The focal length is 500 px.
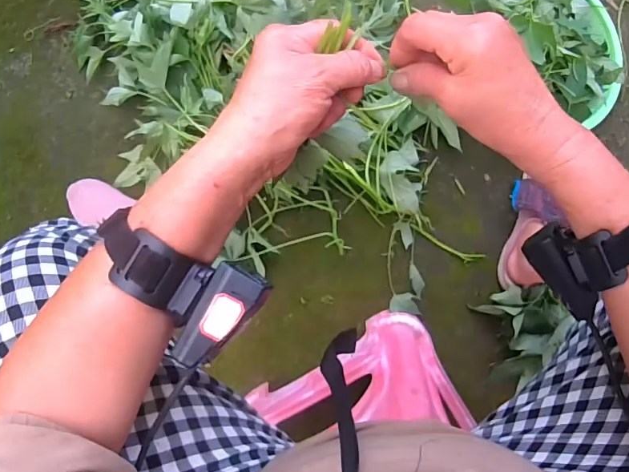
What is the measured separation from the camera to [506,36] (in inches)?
10.29

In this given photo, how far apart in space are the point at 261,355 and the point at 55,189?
1.576ft

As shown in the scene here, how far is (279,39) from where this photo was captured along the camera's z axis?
28.2cm

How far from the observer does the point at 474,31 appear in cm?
25.6

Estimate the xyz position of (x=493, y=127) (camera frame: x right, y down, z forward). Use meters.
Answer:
(0.105, -0.065, 0.274)

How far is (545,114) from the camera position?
26.5 centimetres

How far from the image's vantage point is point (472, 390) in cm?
80.0

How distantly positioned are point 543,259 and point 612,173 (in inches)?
3.41

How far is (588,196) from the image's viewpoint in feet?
0.853

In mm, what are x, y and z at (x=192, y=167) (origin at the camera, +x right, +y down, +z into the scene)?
(-69, -40, 274)

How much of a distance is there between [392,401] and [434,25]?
16.79 inches

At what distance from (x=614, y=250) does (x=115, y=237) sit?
298 millimetres

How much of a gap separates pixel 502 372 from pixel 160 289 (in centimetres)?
69.2

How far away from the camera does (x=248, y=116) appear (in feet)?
0.904

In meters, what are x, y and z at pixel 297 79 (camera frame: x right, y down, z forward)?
(-0.009, -0.090, 0.275)

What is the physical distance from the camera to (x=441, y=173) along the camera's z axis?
759 millimetres

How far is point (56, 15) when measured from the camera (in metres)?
0.785
